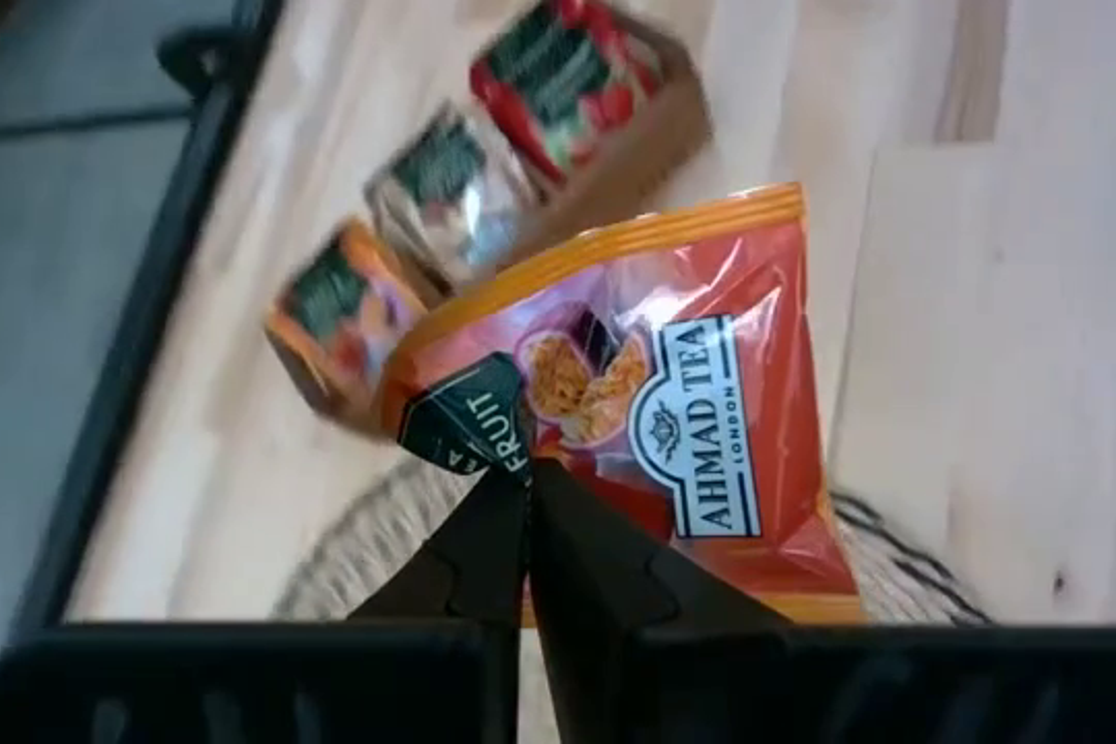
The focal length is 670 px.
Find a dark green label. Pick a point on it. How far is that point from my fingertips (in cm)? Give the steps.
Where the fingertips would meet: pixel (529, 495), depth: about 11.0 cm
Dark green label: pixel (466, 426), depth: about 10.5 cm
Ahead = object depth - fingertip depth = 10.5 - 11.0 = -0.5 cm
Right of the fingertips: about -1.0 cm
Down from the fingertips: about -1.1 cm
Distance = sqrt(ahead^2 + right^2 + down^2) = sqrt((-0.5)^2 + (-1.0)^2 + (-1.1)^2) = 1.6 cm
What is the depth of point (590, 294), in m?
0.104
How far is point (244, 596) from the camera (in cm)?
39.8
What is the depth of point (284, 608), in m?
0.383
